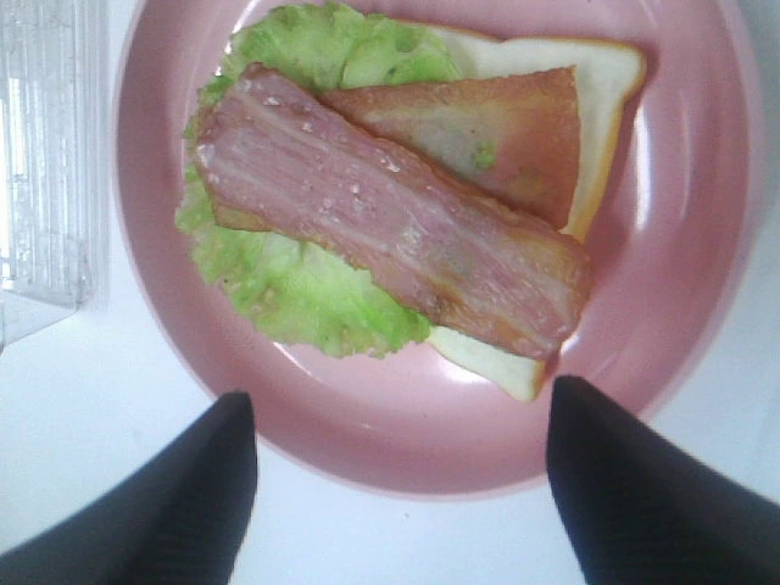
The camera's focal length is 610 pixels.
Prompt: To reach the bread slice located at 611,67, does the lettuce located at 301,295 need to go left or right, judging by the image?
Response: right

Prompt: Please state whether the bread slice located at 611,67 is down or up from the sandwich in the image frame.
Response: up

Prompt: Assess: is the sandwich narrow enough for a finger spread of 0.2 meters? Return a boolean.
Response: True

Prompt: From the camera's view, to reach the pink ham slice located at 285,167, which way must the plate located at 407,423 travel horizontally?
Response: left

Prompt: Which side of the image would the bread slice located at 611,67 move toward on its way to the sandwich, the left or the right?
Response: left

Prompt: To bring the lettuce over to the bread slice located at 611,67, does the robot need to move it down or up in the image?
Response: up

